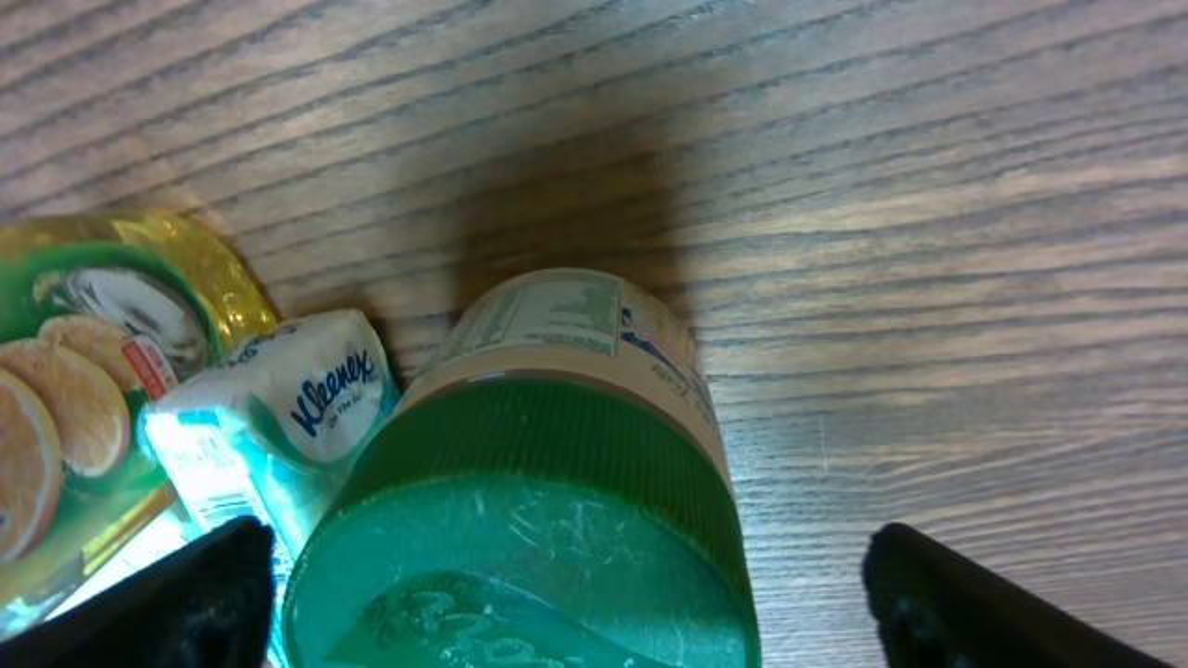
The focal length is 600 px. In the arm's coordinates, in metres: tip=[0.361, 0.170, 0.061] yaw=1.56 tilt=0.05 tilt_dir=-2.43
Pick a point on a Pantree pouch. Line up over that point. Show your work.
Pantree pouch: at (130, 295)
Spot straight below the gripper: (587, 552)
Error right in the image: about -0.094 m
Error up in the image: about 0.029 m
Image right, in the arm's axes = (cos(yaw), sin(yaw)) = (cos(1.56), sin(1.56)) = (0.011, 1.000)
Image up, in the arm's axes = (-sin(yaw), cos(yaw)) = (-1.000, 0.011)
Move = error right * image right + error up * image up = -0.094 * (0.011, 1.000) + 0.029 * (-1.000, 0.011) = (-0.030, -0.094) m
Goal = tip + move = (0.361, 0.170) + (-0.030, -0.094) = (0.331, 0.076) m
Distance to move = sqrt((-0.030)^2 + (-0.094)^2) = 0.099 m
Lined up to begin with (within 0.02 m)? 0.099 >= 0.02, so no
